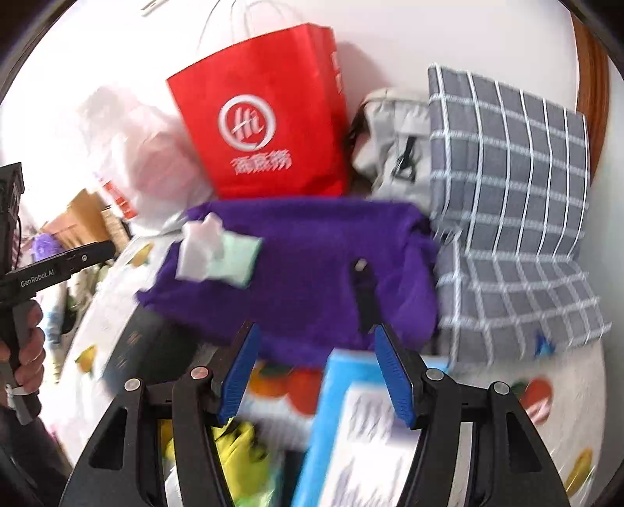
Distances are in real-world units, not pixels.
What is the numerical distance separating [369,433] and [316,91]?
1.095ft

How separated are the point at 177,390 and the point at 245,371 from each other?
0.103 ft

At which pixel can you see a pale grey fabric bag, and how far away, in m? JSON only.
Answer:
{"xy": [394, 148], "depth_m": 0.279}

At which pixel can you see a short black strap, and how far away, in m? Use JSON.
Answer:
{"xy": [367, 296], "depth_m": 0.251}

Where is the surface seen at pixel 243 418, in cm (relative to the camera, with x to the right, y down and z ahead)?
(-7.3, 15.1, 19.5)

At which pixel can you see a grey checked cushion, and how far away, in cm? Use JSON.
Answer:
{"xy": [507, 203], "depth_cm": 20.1}

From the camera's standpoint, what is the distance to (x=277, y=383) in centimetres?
21.4

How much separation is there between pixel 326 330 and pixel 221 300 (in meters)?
0.14

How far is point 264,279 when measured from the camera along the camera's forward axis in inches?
11.66

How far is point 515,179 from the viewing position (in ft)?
0.61

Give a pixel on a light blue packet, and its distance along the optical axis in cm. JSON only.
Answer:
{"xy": [351, 429], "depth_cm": 13.0}

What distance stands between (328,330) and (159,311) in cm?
18.9

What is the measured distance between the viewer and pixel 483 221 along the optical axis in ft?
0.71

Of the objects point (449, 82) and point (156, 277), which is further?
point (156, 277)

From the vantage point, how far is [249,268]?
0.30 meters

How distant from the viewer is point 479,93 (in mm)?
163

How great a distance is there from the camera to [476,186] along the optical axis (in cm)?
20.2

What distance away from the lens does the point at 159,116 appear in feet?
1.23

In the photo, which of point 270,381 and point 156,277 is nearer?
point 270,381

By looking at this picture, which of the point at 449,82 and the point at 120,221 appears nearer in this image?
the point at 449,82

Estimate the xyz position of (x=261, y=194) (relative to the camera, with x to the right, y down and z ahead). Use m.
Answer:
(-0.090, -0.116, 0.373)
